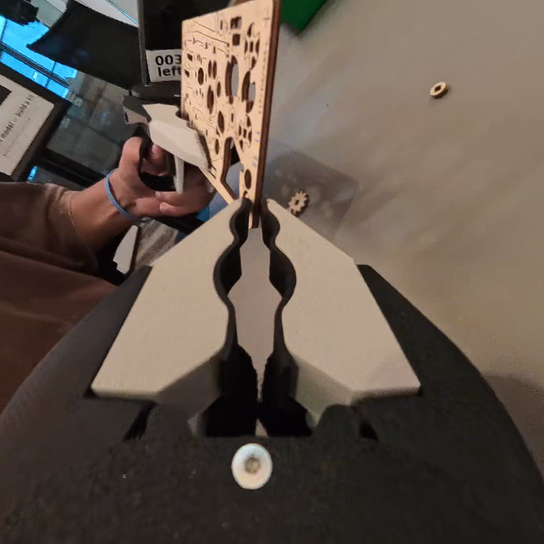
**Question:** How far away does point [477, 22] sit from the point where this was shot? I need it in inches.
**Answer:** About 7.4in

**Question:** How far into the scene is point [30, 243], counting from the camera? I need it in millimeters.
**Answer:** About 400mm

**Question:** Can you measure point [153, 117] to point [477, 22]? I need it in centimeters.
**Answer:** About 21.4cm

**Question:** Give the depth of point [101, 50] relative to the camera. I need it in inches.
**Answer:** About 43.4in

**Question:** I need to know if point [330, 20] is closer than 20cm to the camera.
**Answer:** No

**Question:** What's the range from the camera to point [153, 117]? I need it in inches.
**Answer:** About 8.8in

